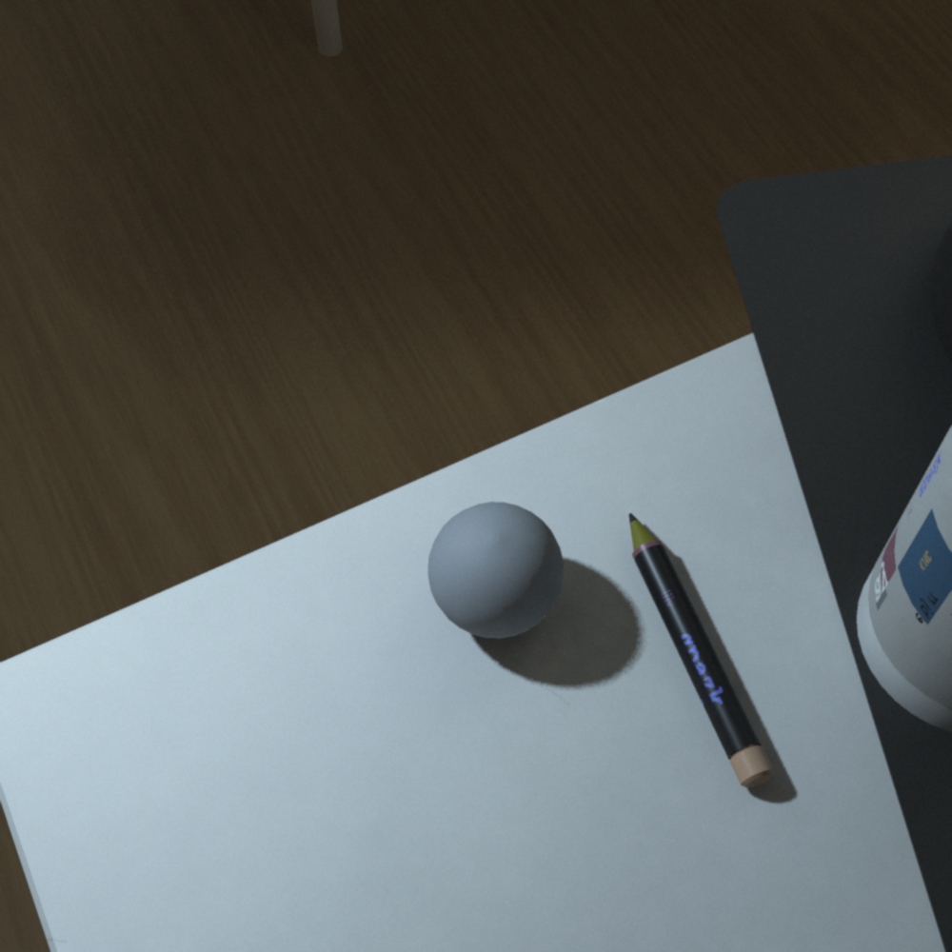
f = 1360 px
**Say the depth of the pen at 700,658. (in cm) Answer in JSON.**
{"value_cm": 39.5}

**Can you tell me whether the ball at 495,569 or pixel 561,481 is closer to the camera? Answer in JSON.**
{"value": "ball at 495,569"}

**what is distance of pixel 872,101 to the camera
(in cm) Answer in JSON.**
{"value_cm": 153.8}

**Depth-wise, pixel 89,259 or pixel 469,519: which comes first? Answer in JSON.**
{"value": "pixel 469,519"}

**Compute the norm of the vector from the pen at 700,658 to the ball at 495,569. (in cm) Answer in JSON.**
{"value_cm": 6.7}

**I want to know how far pixel 921,636 is from the camera. (in cm) Answer in JSON.**
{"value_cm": 36.4}

**Distance of pixel 715,715 from the lens (cm)? Answer in JSON.**
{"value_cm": 38.8}

**How far away from the viewer does pixel 48,394 sit (cm)? Answer in JSON.**
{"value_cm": 135.3}

